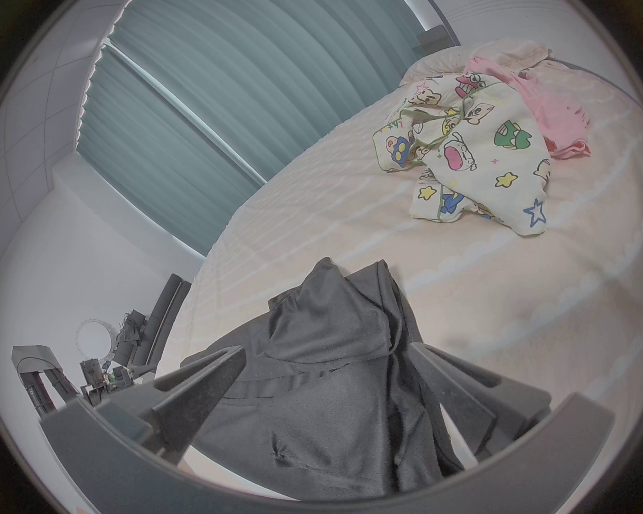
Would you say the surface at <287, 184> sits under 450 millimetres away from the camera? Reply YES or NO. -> NO
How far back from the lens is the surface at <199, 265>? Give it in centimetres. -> 225.9 centimetres
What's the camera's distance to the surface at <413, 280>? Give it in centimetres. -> 16.8 centimetres
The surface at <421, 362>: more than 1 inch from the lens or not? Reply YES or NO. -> YES
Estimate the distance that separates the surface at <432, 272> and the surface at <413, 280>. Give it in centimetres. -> 2.0 centimetres
